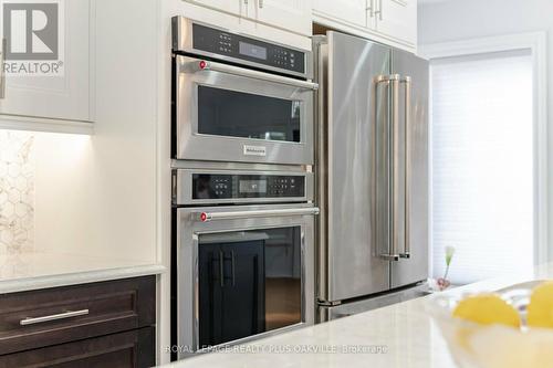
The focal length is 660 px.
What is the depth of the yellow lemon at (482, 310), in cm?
54.9
